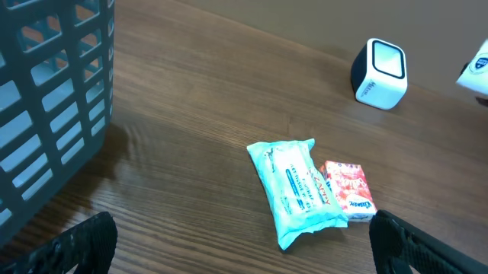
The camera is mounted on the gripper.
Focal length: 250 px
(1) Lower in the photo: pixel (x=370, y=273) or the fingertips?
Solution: In the photo, pixel (x=370, y=273) appears lower than the fingertips.
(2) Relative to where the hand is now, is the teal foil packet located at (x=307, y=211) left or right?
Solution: Right, no doubt.
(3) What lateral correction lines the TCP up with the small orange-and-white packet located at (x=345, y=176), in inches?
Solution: Roughly 5.1 in right.
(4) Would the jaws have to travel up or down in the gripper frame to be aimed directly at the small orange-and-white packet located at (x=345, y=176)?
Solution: It's down in the gripper's frame.
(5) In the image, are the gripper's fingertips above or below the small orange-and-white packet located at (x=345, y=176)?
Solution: In the image, the gripper's fingertips are below the small orange-and-white packet located at (x=345, y=176).
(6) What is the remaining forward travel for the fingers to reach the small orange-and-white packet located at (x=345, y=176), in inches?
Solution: Around 7.6 in to go.
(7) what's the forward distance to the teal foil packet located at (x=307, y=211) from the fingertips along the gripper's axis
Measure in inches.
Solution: Around 5.0 in to go.
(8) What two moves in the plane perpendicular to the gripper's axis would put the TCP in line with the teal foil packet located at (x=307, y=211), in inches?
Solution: Move 2.6 in right and 4.4 in down.
